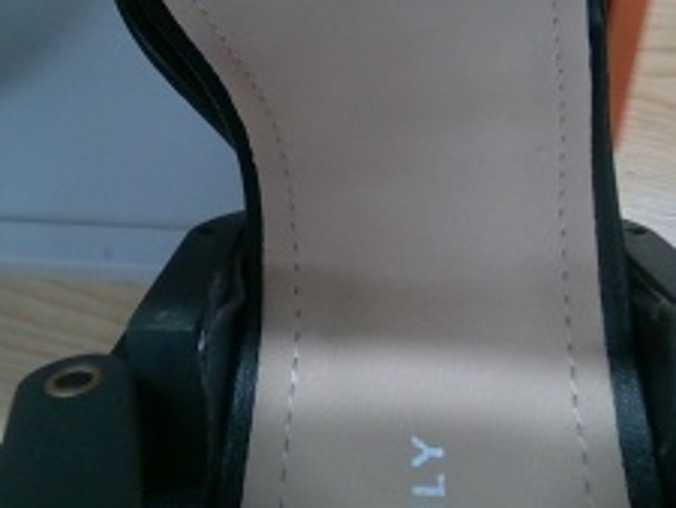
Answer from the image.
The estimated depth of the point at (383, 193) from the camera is 7 centimetres.
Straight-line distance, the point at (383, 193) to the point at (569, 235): 2 centimetres.
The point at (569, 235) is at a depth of 7 centimetres.
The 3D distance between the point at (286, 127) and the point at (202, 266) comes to 2 centimetres.
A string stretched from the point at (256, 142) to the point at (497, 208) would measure 3 centimetres.
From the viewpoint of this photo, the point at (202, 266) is 8 centimetres away.
